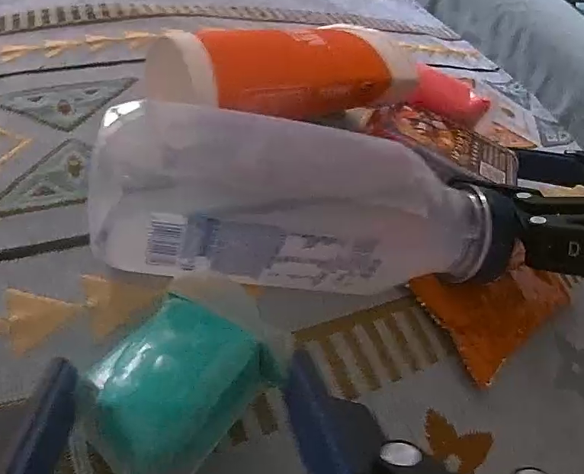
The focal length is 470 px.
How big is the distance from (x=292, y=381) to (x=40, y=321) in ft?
0.283

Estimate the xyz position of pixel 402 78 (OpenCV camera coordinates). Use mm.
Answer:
(57, -78, 221)

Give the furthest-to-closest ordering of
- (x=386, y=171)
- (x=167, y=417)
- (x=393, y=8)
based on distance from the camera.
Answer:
1. (x=393, y=8)
2. (x=386, y=171)
3. (x=167, y=417)

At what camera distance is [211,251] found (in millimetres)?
140

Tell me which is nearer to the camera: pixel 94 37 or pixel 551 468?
pixel 551 468

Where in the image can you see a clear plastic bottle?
[259, 210]

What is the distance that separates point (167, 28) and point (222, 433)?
10.63 inches

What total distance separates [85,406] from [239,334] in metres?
0.045

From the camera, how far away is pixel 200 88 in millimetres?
176

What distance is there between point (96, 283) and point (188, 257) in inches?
1.51

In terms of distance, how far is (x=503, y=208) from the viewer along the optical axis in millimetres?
176

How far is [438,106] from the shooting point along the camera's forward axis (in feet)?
0.847

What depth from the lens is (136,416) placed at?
0.101 m

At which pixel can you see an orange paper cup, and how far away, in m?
(281,67), 0.192 m

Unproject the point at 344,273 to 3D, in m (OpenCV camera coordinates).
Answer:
(0.018, 0.012, 0.159)

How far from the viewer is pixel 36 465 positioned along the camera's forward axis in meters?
0.068

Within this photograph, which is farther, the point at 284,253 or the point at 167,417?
the point at 284,253

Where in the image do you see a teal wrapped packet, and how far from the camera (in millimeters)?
(171, 399), 106 millimeters

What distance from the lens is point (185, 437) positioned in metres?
0.103

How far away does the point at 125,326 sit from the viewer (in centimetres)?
14.4
